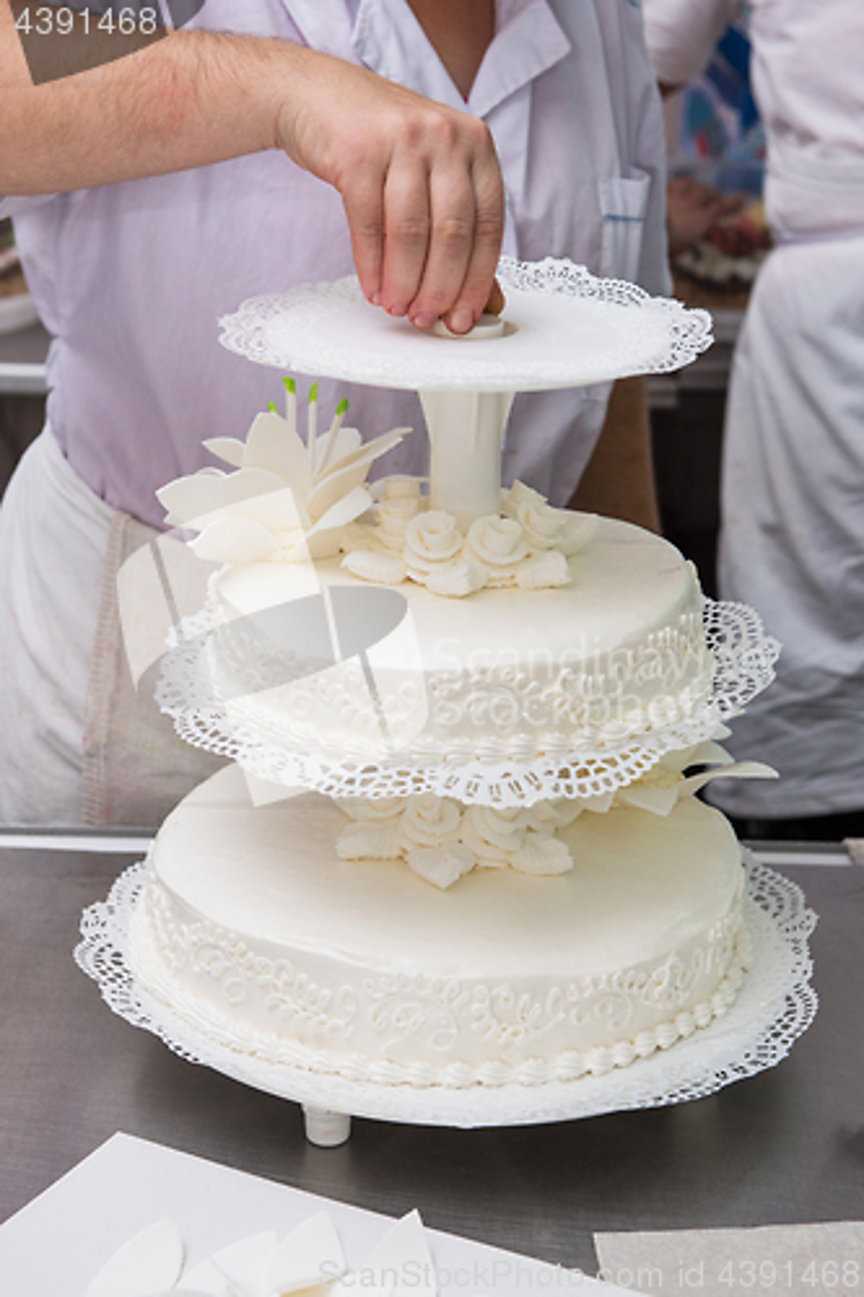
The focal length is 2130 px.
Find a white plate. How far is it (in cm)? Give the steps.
Position in the image: (517, 359)
Endpoints: (221, 338), (709, 333)
Apparent size = √((709 - 221)² + (338 - 333)²) = 488 px
Real size ≈ 26.3 cm
Depth = focal length × real size / apparent size = 2130 × 26.3 / 488 = 114.8 cm
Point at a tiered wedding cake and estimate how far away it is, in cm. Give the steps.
Position in the image: (442, 758)
Endpoints: (411, 338), (465, 1085)
Apparent size = √((465 - 411)² + (1085 - 338)²) = 749 px
Real size ≈ 40.3 cm
Depth = focal length × real size / apparent size = 2130 × 40.3 / 749 = 114.6 cm
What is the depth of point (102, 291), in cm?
142.5
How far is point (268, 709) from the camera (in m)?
1.129
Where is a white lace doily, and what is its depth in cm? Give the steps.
Position in the image: (512, 1103)
Endpoints: (133, 1025), (808, 1025)
Apparent size = 808 - 133 = 675 px
Real size ≈ 36.6 cm
Depth = focal length × real size / apparent size = 2130 × 36.6 / 675 = 115.5 cm
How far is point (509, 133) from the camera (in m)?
1.425
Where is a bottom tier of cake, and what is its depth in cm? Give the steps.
Position in the image: (432, 945)
Endpoints: (131, 935), (743, 955)
Apparent size = √((743 - 131)² + (955 - 935)²) = 612 px
Real size ≈ 32.8 cm
Depth = focal length × real size / apparent size = 2130 × 32.8 / 612 = 114.2 cm
